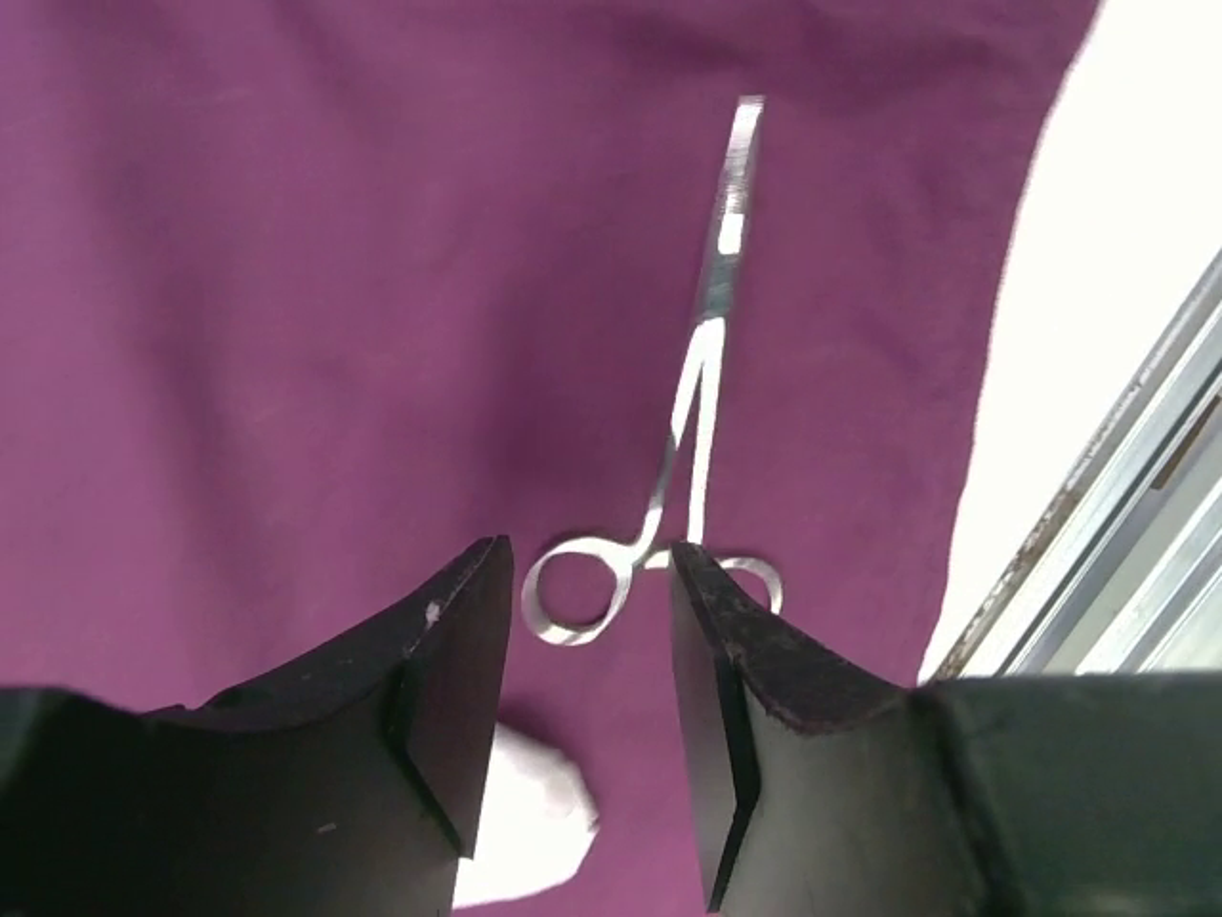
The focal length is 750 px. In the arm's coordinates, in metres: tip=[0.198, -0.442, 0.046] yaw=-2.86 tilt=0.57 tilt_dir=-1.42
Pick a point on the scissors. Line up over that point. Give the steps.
Scissors: at (621, 558)
Where the gripper would land: (582, 507)
Gap right in the image ≈ 0.008 m
Gap up in the image ≈ -0.014 m
Image right, in the arm's axes = (cos(yaw), sin(yaw)) = (cos(-2.86), sin(-2.86)) = (-0.961, -0.278)
Image up, in the arm's axes = (-sin(yaw), cos(yaw)) = (0.278, -0.961)
Move = gap right × image right + gap up × image up = 0.008 × (-0.961, -0.278) + (-0.014) × (0.278, -0.961) = (-0.012, 0.011) m
Target = tip + move = (0.198, -0.442) + (-0.012, 0.011) = (0.186, -0.431) m
Distance to move = √((-0.012)² + 0.011²) = 0.016 m
Lined up to begin with (within 0.02 m)? 0.016 < 0.02, so yes
